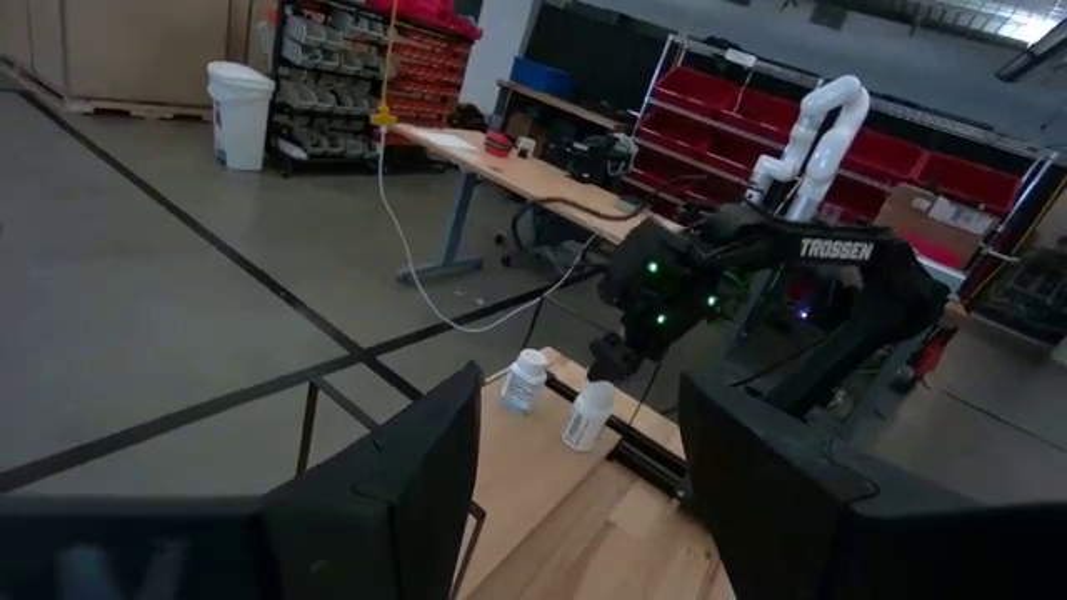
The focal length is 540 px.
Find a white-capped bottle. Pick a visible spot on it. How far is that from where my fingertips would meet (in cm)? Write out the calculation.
Where the fingertips would meet: at (586, 399), depth ≈ 11.0 cm
White-capped bottle: at (527, 372), depth ≈ 74.1 cm
Forward = object depth − fingertip depth = 74.1 − 11.0 = 63.1 cm
Right of the fingertips ≈ -2.3 cm
Down from the fingertips ≈ 7.4 cm
Distance = √(forward² + right² + down²) = √(63.1² + (-2.3)² + 7.4²) = 63.6 cm
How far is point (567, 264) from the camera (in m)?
3.81
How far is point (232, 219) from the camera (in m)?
3.04
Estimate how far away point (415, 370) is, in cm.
233.5
